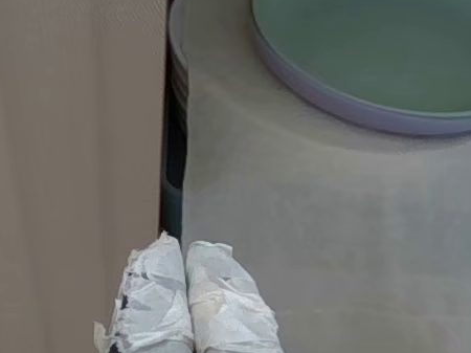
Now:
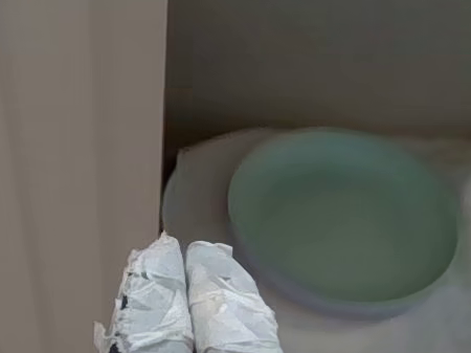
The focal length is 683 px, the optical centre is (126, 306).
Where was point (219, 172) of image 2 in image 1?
out of view
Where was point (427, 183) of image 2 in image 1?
out of view
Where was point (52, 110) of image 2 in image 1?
out of view
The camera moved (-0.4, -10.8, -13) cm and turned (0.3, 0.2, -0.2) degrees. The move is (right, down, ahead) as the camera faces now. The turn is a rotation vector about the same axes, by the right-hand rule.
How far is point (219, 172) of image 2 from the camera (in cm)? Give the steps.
Same point in image 1: out of view, so can't triangulate
Depth by eye: about 63.1 cm
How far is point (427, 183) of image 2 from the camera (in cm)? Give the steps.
Same point in image 1: out of view, so can't triangulate
Depth by eye: about 60.9 cm
